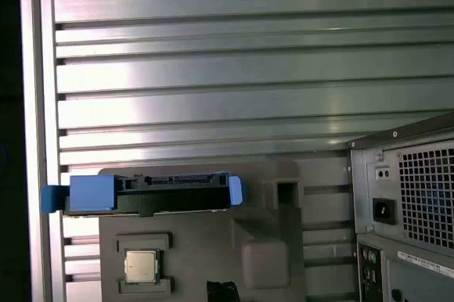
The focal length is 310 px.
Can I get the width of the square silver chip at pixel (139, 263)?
34 millimetres
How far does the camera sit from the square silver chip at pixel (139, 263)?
312 millimetres
